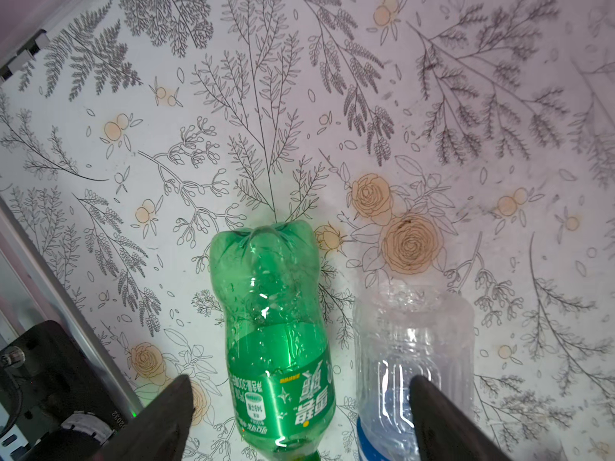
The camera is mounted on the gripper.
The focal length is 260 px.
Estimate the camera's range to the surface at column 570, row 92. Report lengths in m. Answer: Roughly 0.166 m.
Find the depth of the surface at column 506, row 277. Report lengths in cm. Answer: Roughly 17.5 cm.
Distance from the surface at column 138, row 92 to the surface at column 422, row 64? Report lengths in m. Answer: Roughly 0.191 m.
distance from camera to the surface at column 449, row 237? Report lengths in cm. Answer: Roughly 17.6 cm.
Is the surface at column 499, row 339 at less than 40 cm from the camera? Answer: Yes.
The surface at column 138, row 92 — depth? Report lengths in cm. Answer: Roughly 18.0 cm.
